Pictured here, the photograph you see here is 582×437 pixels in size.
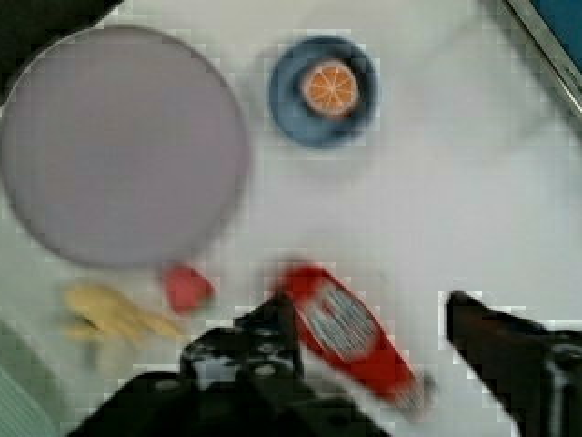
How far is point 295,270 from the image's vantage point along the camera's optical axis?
23.27 inches

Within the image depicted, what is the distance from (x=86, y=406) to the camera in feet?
1.901

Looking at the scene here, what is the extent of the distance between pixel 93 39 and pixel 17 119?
0.111 metres

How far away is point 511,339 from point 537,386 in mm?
16

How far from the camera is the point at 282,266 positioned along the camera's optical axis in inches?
23.41

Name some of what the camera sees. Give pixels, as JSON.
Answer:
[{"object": "ketchup bottle", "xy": [348, 332]}]

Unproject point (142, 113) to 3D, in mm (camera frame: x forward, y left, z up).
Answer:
(559, 149, 105)

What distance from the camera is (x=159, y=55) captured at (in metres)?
0.558

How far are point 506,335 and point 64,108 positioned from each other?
508 millimetres

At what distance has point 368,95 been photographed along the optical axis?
582 millimetres

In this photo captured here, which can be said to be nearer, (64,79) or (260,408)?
(260,408)

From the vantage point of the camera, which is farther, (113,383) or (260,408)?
(113,383)

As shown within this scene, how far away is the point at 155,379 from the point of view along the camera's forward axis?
0.104 m

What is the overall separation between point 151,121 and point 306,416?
0.515 meters

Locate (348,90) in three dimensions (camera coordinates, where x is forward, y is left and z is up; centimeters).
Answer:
(57.3, -5.8, 13.0)

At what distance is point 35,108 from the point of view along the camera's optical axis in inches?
21.65

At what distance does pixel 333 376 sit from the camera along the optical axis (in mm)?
602
